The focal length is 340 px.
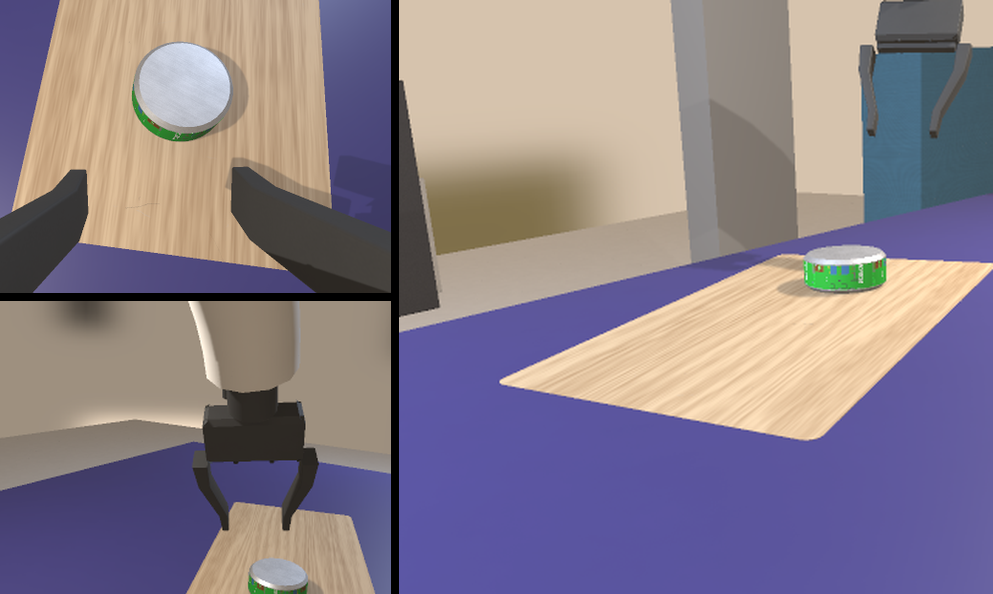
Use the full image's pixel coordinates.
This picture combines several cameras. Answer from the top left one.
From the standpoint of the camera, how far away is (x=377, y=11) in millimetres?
403

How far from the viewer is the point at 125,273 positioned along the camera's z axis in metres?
0.27

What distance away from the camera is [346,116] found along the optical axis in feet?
1.18

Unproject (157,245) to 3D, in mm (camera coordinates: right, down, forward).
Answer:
(-33, 81, 284)

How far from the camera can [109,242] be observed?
0.28 metres

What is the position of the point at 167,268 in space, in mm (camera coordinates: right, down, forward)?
(-25, 98, 283)

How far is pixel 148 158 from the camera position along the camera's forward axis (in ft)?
0.98

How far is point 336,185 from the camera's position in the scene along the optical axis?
0.34 m

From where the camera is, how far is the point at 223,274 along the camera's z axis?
29.3 cm

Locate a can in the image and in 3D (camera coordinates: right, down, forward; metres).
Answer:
(181, 90), at (-0.014, -0.046, 0.285)

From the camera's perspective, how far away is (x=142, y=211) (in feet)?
0.94
